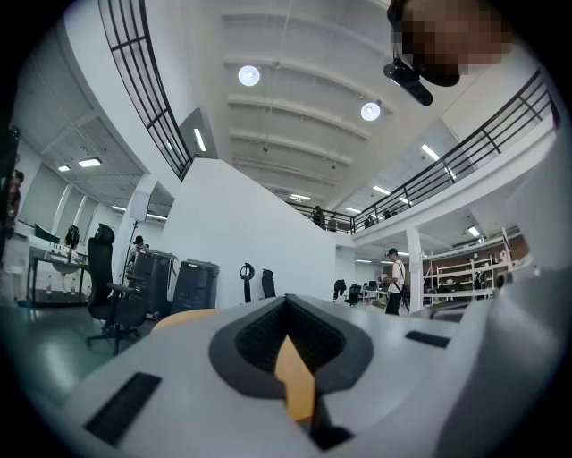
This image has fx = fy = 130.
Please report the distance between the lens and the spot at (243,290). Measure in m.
It's 2.536 meters away.
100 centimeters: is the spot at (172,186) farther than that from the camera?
yes
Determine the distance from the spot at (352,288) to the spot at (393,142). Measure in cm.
Best guess: 686.0 centimeters.
